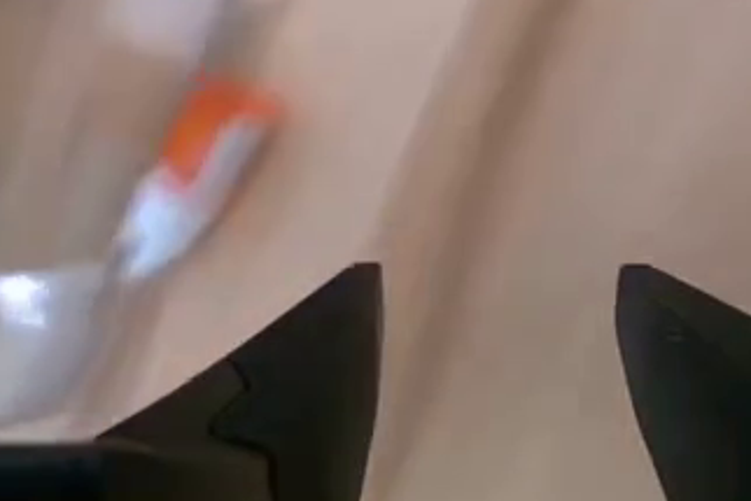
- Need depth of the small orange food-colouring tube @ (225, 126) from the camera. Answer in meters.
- 0.172m
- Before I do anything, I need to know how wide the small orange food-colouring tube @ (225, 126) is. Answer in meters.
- 0.018m
